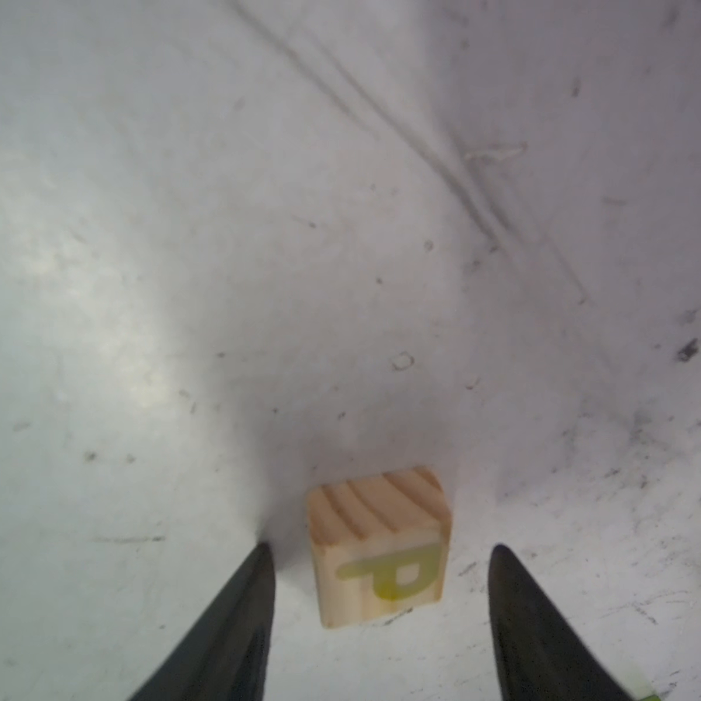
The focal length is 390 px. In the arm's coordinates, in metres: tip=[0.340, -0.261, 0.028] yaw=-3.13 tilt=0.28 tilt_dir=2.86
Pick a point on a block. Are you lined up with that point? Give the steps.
Block: at (381, 521)
Spot straight below the gripper: (386, 568)
Gap right in the image ≈ -0.002 m
Gap up in the image ≈ 0.023 m
Image right, in the arm's axes = (cos(yaw), sin(yaw)) = (cos(-3.13), sin(-3.13)) = (-1.000, -0.012)
Image up, in the arm's axes = (-sin(yaw), cos(yaw)) = (0.012, -1.000)
Move = gap right * image right + gap up * image up = -0.002 * (-1.000, -0.012) + 0.023 * (0.012, -1.000) = (0.002, -0.023) m
Target = tip + move = (0.340, -0.261) + (0.002, -0.023) = (0.342, -0.284) m
Distance to move = sqrt(0.002^2 + (-0.023)^2) = 0.023 m
Lined up (within 0.02 m)? 0.023 >= 0.02, so no
